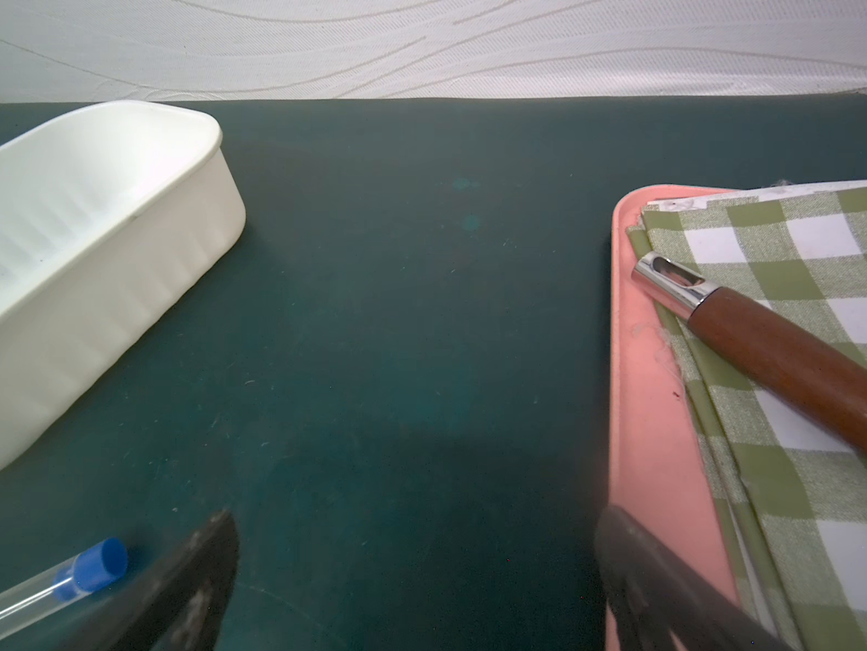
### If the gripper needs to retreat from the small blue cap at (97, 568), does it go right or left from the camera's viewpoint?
Right

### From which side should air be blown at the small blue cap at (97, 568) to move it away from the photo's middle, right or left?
Right

